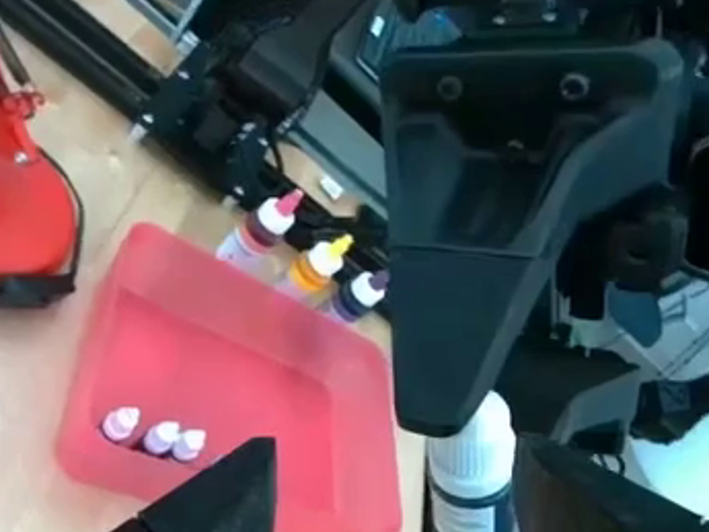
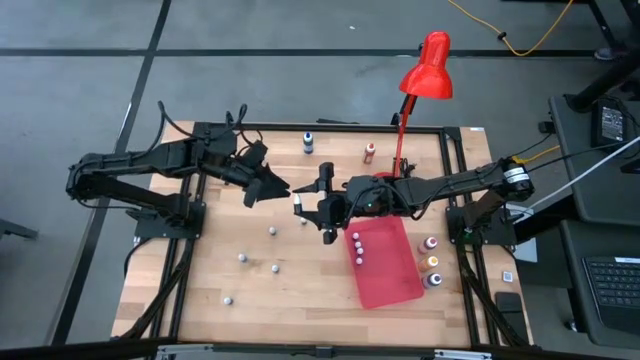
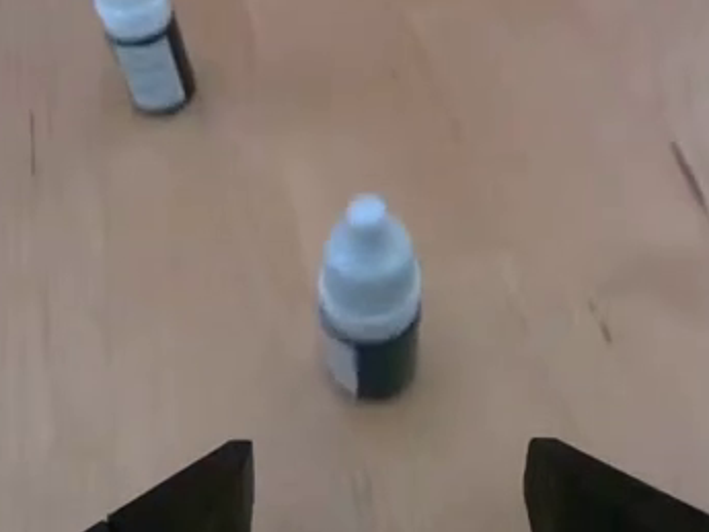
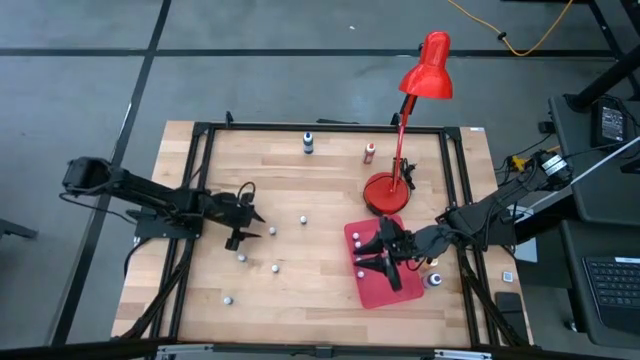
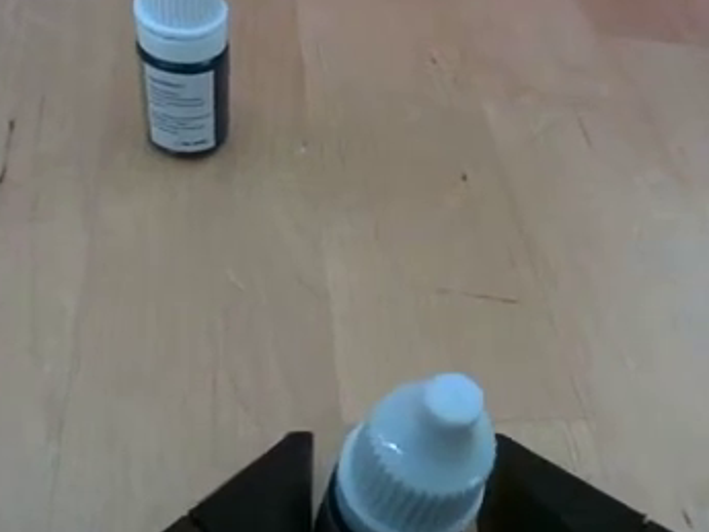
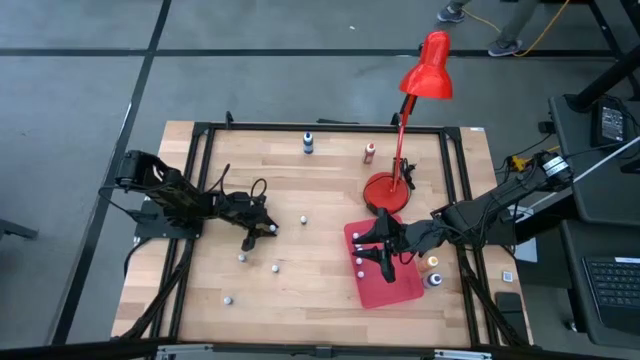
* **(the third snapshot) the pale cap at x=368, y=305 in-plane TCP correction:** left: 0.005 m, then up: 0.025 m
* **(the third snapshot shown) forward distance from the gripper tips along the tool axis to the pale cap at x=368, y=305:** 0.011 m
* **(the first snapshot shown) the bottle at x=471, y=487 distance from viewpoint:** 0.134 m
